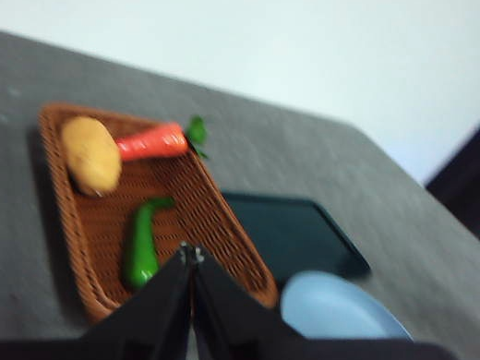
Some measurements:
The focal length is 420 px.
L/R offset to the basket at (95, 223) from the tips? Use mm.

98 mm to the left

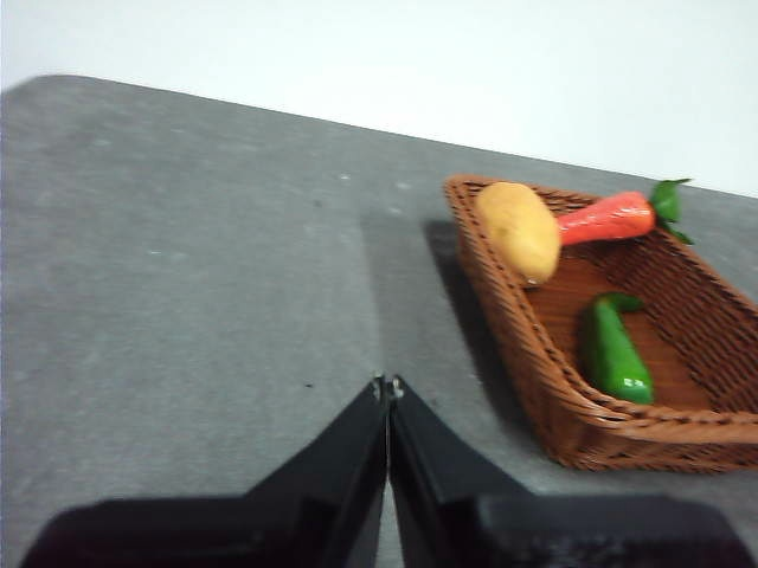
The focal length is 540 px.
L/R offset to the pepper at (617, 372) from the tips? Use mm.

129 mm to the right

